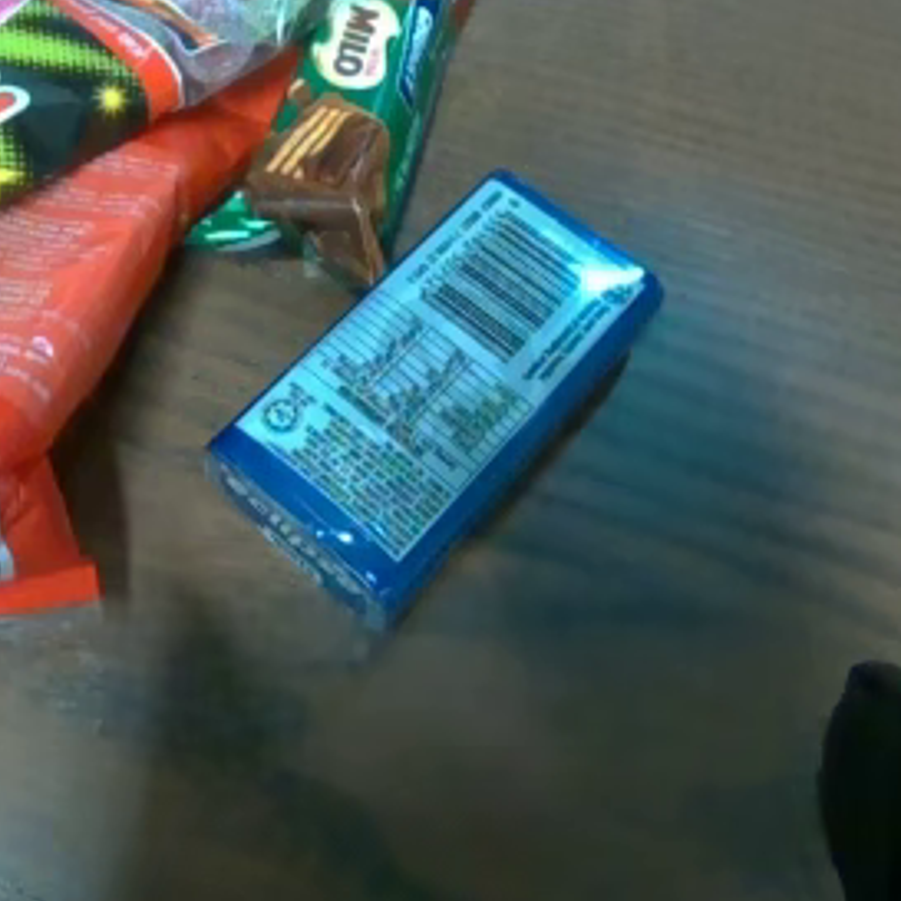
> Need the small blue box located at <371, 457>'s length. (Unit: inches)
I'd say 3.0 inches.
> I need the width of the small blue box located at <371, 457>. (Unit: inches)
1.5 inches, roughly.
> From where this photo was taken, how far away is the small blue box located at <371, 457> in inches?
Its depth is about 6.6 inches.
